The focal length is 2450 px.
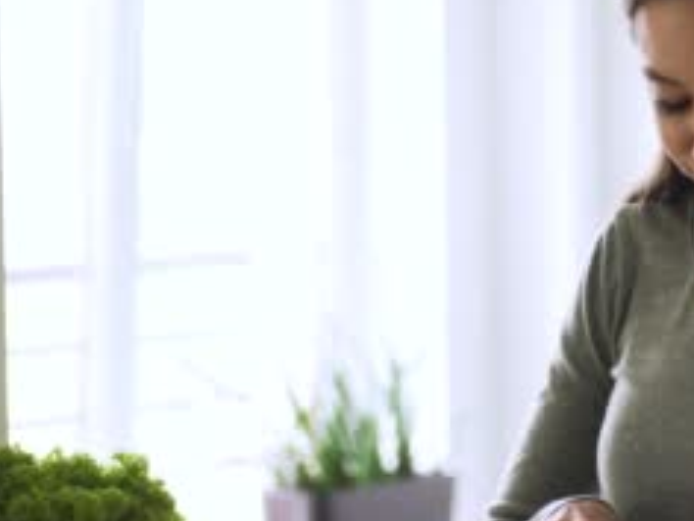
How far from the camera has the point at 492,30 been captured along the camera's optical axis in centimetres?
682

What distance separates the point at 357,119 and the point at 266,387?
2.42 feet

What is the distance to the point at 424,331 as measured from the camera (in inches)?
265

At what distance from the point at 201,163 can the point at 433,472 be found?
39.3 inches

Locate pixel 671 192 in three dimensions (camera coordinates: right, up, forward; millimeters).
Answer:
(293, 61, 2196)

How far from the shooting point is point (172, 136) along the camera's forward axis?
6138mm

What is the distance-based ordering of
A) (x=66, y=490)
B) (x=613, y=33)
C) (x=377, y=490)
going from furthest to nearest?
(x=613, y=33), (x=377, y=490), (x=66, y=490)

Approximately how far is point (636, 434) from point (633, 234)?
0.66ft

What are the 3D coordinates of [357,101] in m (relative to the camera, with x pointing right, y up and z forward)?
(0.03, 0.41, 6.42)

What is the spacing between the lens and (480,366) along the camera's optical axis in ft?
22.5

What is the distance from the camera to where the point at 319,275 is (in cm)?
646

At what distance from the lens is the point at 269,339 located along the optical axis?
6.43 m

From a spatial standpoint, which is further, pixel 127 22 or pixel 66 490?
pixel 127 22

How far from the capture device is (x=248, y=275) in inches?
252

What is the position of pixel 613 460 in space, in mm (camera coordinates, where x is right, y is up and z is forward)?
(230, -173, 2107)

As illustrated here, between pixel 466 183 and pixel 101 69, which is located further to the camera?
pixel 466 183

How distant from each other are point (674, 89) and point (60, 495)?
69cm

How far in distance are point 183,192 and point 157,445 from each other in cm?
64

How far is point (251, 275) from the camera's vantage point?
640 centimetres

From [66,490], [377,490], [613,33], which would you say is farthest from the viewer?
[613,33]

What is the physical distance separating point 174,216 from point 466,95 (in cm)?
100

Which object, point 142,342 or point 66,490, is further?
point 142,342

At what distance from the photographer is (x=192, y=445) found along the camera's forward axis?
6236 mm
